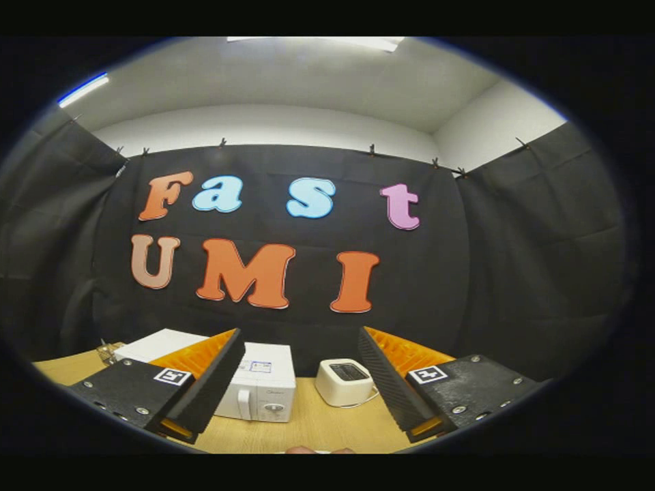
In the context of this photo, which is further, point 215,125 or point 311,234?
point 215,125

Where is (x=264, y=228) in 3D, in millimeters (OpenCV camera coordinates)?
(-263, -86, 907)

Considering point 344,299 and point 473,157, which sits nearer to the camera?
point 344,299

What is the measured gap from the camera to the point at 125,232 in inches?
31.73

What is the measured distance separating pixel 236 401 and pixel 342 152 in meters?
1.22

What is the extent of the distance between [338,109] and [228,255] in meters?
1.80

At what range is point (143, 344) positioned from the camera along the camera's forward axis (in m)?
0.40

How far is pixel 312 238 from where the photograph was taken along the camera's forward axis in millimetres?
922

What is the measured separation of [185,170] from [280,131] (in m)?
0.89

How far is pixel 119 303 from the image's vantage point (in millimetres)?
713

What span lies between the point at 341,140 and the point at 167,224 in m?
1.39

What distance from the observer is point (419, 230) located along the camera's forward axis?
100.4cm

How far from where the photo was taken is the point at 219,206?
90.4cm

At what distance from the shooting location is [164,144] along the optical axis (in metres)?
1.29

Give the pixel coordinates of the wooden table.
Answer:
(304, 426)

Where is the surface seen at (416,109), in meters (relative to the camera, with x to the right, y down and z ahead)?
(0.883, -1.466, 1.593)

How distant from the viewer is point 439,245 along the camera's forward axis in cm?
100.1

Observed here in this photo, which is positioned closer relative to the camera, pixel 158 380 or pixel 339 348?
pixel 158 380
